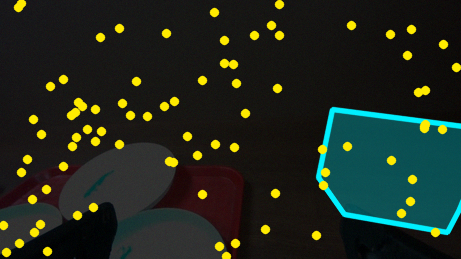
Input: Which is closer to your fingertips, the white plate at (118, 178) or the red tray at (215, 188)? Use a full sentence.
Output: Between the white plate at (118, 178) and the red tray at (215, 188), the closer to the fingers is the red tray.
